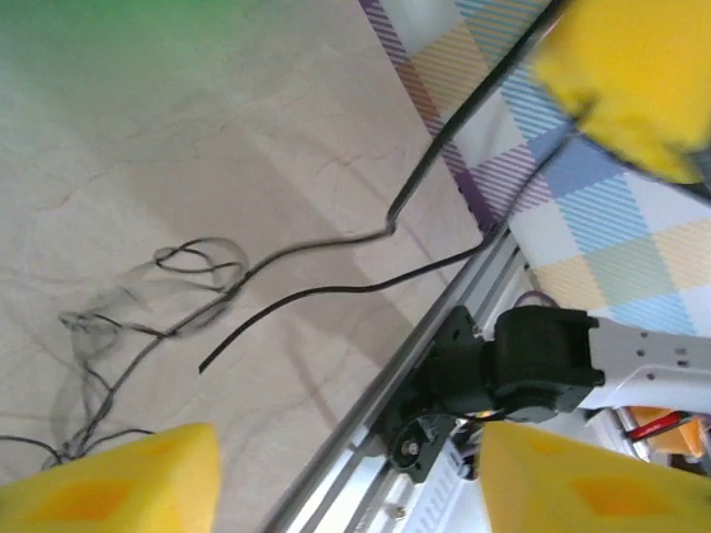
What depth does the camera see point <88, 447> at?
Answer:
About 10.2 inches
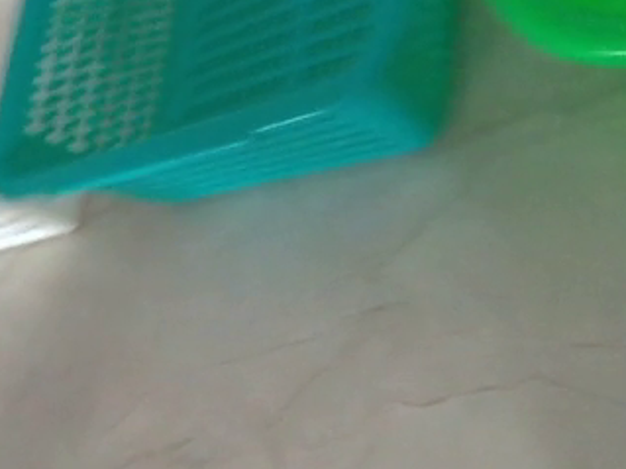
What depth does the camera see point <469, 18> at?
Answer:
About 15.5 inches
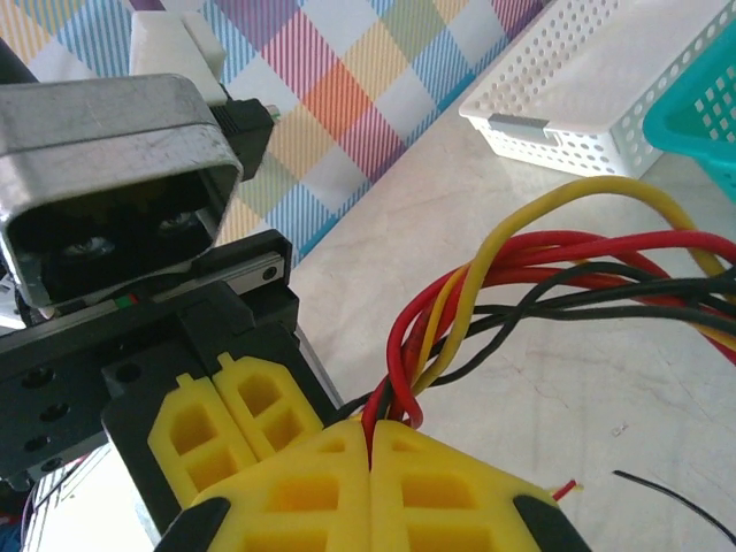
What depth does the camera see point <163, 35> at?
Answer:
About 4.1 inches
